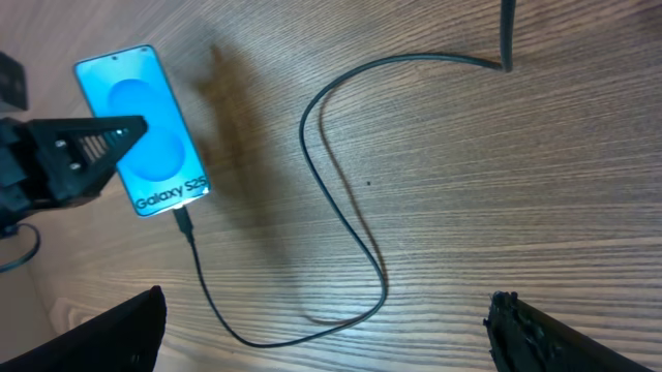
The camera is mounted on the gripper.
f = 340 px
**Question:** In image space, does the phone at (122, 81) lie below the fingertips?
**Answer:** no

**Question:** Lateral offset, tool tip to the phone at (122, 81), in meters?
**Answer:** left by 0.180 meters

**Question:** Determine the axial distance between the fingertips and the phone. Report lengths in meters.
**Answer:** 0.228 meters

